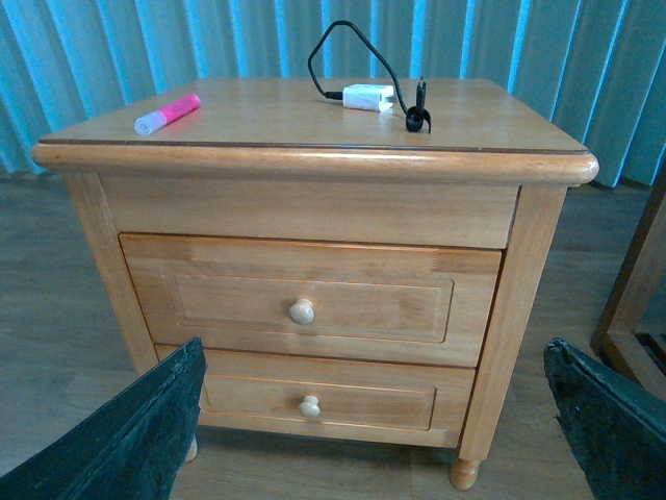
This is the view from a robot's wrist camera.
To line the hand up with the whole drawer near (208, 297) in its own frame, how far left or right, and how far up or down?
5.8 inches to the left / 7.9 inches down

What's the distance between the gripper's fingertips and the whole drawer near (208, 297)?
roughly 15.3 inches

